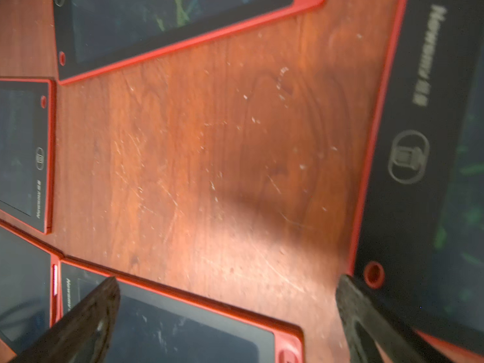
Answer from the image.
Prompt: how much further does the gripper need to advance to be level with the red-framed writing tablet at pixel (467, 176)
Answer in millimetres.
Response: 14

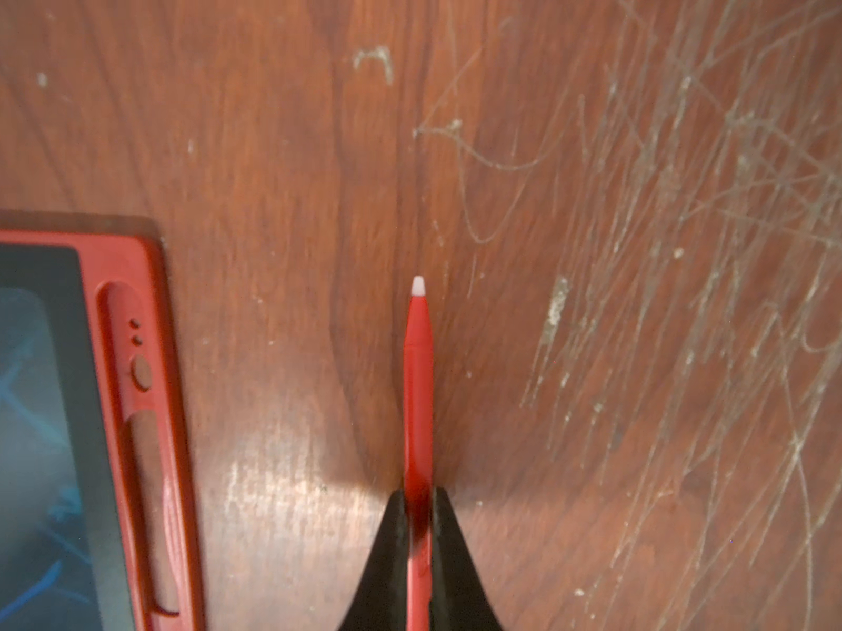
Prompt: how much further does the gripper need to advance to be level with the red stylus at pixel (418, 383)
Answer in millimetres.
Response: 7

